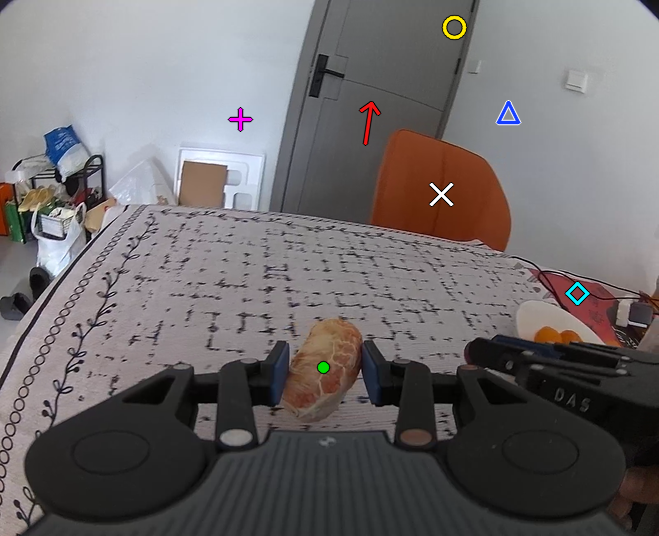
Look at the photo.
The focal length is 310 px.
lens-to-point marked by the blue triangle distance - 106 cm
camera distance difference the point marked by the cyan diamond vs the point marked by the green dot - 40 cm
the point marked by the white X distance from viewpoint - 77 cm
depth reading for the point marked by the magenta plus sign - 137 cm
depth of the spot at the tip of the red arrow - 143 cm
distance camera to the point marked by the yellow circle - 119 cm
